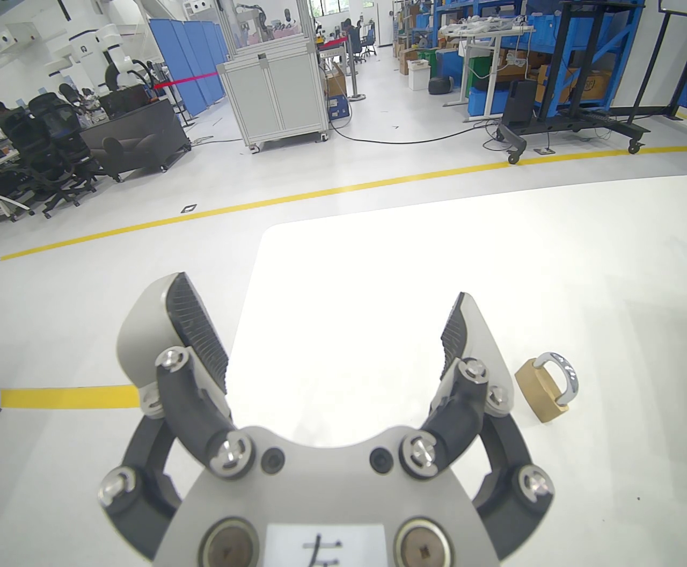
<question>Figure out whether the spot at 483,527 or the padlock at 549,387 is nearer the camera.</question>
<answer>spot at 483,527</answer>
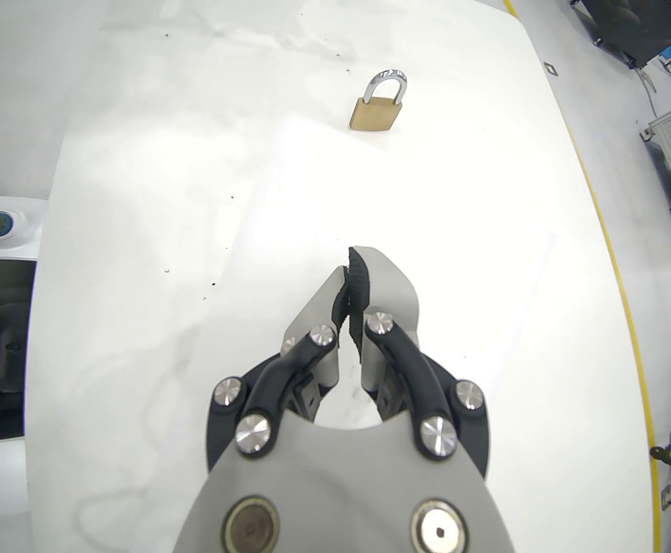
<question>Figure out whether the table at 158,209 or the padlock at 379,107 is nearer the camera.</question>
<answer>table</answer>
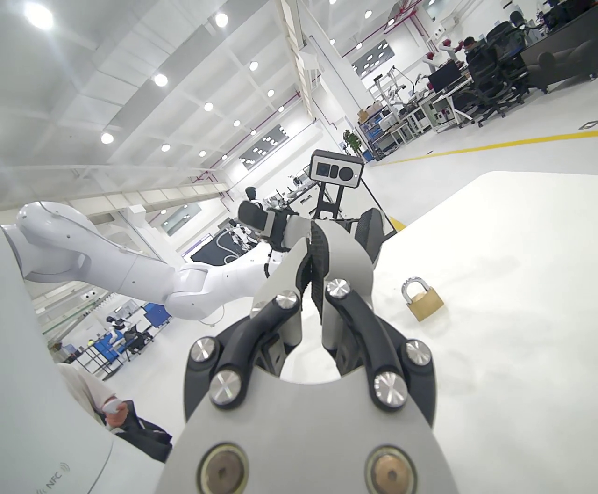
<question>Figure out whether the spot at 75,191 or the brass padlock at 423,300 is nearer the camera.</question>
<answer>brass padlock at 423,300</answer>
